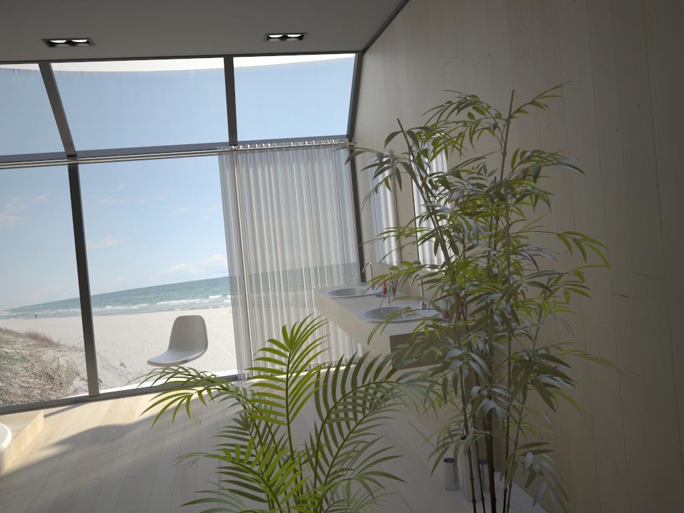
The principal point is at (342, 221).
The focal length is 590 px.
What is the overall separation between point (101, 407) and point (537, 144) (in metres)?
4.12

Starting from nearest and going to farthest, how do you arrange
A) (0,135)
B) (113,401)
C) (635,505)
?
(635,505) → (113,401) → (0,135)

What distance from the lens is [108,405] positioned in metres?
4.92

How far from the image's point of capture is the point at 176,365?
15.0ft

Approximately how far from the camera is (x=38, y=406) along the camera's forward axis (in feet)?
16.4

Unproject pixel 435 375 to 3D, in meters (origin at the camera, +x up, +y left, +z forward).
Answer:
(-0.47, -0.28, 1.80)

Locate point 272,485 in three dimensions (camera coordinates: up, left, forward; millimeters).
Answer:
(-795, 208, 1779)

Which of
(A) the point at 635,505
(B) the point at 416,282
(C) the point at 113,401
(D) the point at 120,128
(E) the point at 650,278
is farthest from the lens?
(D) the point at 120,128

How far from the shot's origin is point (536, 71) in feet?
7.87

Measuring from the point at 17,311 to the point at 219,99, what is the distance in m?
7.01

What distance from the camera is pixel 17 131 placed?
13831mm

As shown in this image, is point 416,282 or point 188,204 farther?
point 188,204

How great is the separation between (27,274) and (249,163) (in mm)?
10900

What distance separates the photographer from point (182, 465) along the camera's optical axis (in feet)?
11.5

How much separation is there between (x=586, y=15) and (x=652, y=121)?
0.50m

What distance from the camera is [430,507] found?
2.76 metres

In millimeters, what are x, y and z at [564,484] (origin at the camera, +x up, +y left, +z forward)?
(-1103, -929, 2473)

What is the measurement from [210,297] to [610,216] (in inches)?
556

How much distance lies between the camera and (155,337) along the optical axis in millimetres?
14992

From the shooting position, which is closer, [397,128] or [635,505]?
[635,505]

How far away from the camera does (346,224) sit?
544cm

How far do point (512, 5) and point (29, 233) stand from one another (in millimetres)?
13968
